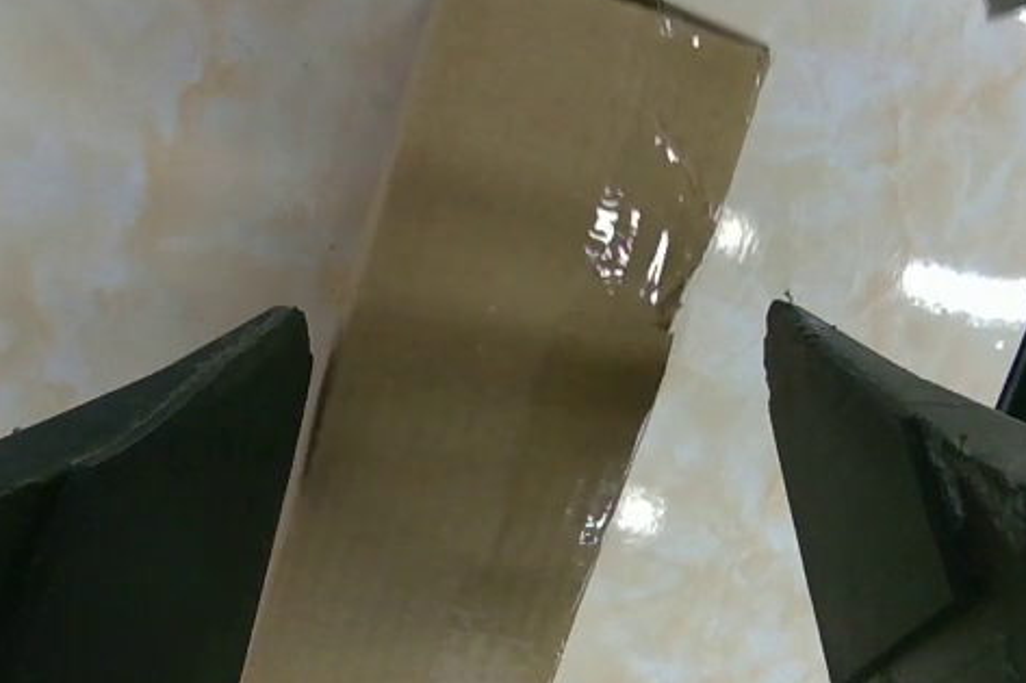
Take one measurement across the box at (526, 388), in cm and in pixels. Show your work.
True size ≈ 5.1 cm
Edge pixels: (343, 329), (640, 426)
Apparent size = √((640 − 343)² + (426 − 329)²) = 312 px
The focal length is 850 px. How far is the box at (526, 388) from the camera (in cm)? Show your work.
Depth = focal length × true size ÷ apparent size = 850 × 5.1 ÷ 312 = 13.9 cm
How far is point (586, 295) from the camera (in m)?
0.135
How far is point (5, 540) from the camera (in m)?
0.066
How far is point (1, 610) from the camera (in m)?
0.065
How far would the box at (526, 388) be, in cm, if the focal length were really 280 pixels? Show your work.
Depth = focal length × true size ÷ apparent size = 280 × 5.1 ÷ 312 = 4.6 cm
